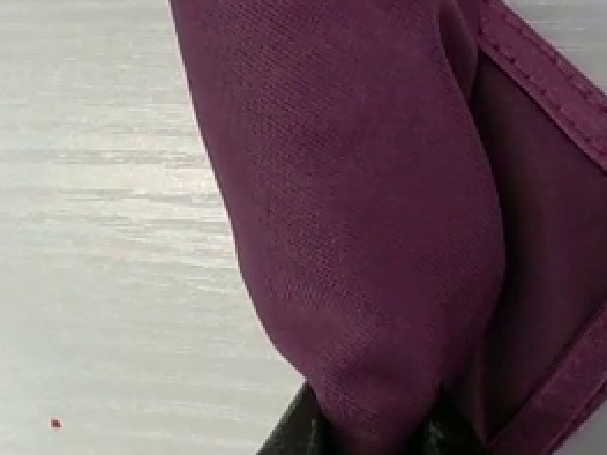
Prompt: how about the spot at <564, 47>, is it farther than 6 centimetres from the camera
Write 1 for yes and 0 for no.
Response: 1

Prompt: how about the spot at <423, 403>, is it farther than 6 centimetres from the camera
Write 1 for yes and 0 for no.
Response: 1

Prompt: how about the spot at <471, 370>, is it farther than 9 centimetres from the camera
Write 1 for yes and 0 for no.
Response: 1

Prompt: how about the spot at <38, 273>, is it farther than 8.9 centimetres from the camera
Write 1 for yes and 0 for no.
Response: 1

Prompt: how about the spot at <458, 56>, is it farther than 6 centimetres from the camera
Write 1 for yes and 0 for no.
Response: 1

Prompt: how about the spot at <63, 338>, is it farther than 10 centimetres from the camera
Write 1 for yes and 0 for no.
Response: 1

